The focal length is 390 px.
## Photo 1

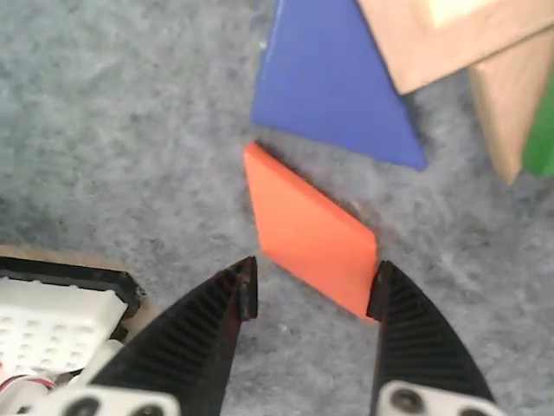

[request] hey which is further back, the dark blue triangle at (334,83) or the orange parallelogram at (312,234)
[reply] Probably the orange parallelogram.
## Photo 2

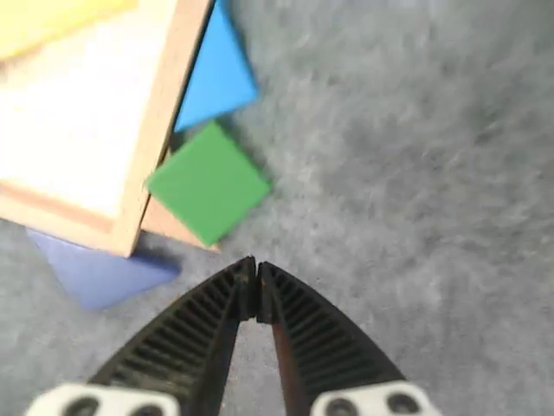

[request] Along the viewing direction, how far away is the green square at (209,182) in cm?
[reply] It's 15.3 cm away.
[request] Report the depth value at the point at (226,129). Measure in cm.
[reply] It's 15.7 cm away.
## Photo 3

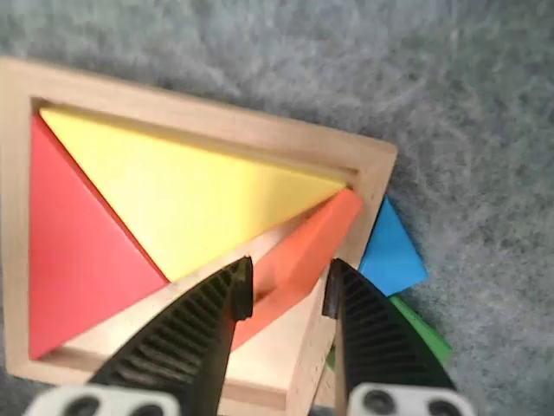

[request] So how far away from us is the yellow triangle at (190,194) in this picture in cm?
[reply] I'd say 13.0 cm.
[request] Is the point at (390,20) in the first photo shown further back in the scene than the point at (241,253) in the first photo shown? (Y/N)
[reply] N.
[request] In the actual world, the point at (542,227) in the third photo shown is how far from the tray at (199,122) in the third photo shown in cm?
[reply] 12.4 cm
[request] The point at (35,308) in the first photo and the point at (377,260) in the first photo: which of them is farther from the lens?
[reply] The point at (35,308) in the first photo is farther.
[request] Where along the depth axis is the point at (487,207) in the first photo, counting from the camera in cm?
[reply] 11.9 cm.
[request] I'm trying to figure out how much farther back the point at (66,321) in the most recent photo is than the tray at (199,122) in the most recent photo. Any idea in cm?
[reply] 2.4 cm.
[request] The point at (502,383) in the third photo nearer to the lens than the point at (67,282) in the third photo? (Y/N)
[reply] N.
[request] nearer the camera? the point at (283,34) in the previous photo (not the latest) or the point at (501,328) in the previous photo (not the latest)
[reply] The point at (283,34) in the previous photo (not the latest) is nearer.
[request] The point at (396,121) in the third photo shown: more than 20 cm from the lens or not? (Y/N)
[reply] N.
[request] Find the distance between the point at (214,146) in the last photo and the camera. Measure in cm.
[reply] It's about 12.7 cm away.
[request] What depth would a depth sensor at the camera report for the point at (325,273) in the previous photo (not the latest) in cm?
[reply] Roughly 18.2 cm from the viewpoint.
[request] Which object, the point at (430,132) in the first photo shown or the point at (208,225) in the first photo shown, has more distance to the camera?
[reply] The point at (208,225) in the first photo shown sits farther back.
